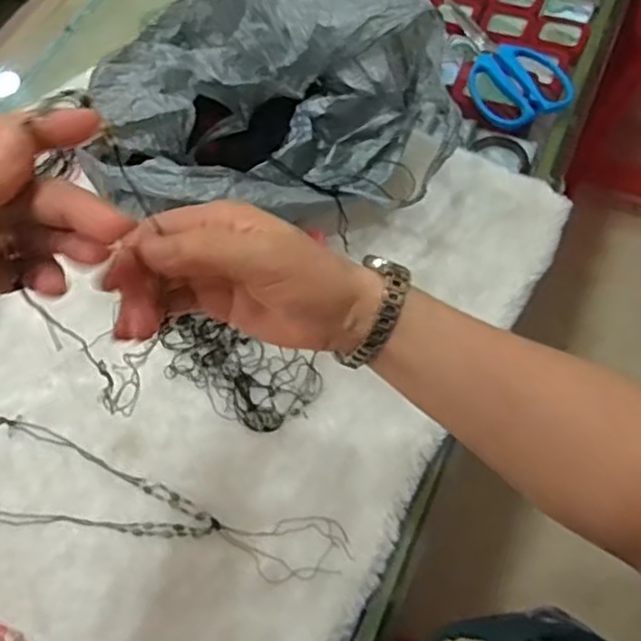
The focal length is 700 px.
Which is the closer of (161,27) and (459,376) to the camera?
(459,376)

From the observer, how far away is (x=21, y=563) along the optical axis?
547 millimetres

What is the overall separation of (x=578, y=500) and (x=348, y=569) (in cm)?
20.2

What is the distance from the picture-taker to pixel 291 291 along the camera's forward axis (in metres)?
0.34

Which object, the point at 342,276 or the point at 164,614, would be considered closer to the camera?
the point at 342,276

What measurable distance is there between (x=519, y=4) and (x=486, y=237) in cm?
39.4

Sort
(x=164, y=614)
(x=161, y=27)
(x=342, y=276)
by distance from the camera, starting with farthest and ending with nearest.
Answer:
1. (x=161, y=27)
2. (x=164, y=614)
3. (x=342, y=276)

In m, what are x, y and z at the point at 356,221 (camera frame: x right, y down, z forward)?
(0.033, -0.095, 0.636)

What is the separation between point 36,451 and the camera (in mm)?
575

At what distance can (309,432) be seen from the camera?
572 mm

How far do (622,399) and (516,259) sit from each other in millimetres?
263

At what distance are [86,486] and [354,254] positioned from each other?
0.29 m

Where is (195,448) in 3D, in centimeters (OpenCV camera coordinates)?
(-9.9, 9.4, 56.8)

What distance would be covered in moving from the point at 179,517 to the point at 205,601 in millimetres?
60

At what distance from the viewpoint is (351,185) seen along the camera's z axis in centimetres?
56.1

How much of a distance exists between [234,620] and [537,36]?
0.70 meters

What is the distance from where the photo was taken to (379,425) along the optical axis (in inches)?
22.52

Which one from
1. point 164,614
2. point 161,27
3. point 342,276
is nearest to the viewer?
point 342,276

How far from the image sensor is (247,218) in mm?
353

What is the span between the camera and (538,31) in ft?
2.68

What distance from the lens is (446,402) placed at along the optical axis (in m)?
0.39

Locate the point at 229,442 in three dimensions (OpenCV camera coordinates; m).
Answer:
(-0.072, 0.090, 0.567)

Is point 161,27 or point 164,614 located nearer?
point 164,614
